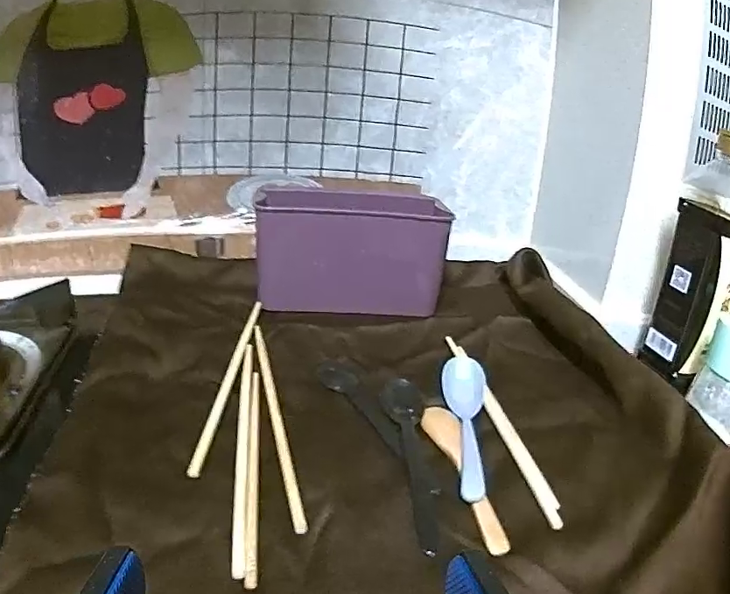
<question>Please compare the surface at (x=116, y=367) and the surface at (x=528, y=260) and say which is nearer to the camera.</question>
<answer>the surface at (x=116, y=367)</answer>
<question>Measure how far the surface at (x=656, y=331) and the surface at (x=352, y=90) are from each other. Roughly is fine. Say it as you would aloud.</question>
<answer>four hundred three millimetres</answer>
<question>How far do you reckon the surface at (x=116, y=367) is from the surface at (x=727, y=460)? Roughly is fine. Say it as you would aloud.</question>
<answer>four hundred seventy millimetres</answer>
<question>How much is the distance from the surface at (x=161, y=384) to the surface at (x=528, y=260)? Roughly is fine. Say it as you would aloud.</question>
<answer>four hundred ten millimetres</answer>
<question>Tell me whether the surface at (x=563, y=537) is closer to the camera than the surface at (x=161, y=384). True or false?</question>
<answer>true</answer>
<question>depth check: the surface at (x=352, y=90) beyond the surface at (x=656, y=331)? True or false?</question>
<answer>true</answer>
<question>How far is the surface at (x=727, y=460) from me, looking through this camera? Roughly is fine. Say it as you would aloud.</question>
<answer>three hundred seventeen millimetres</answer>
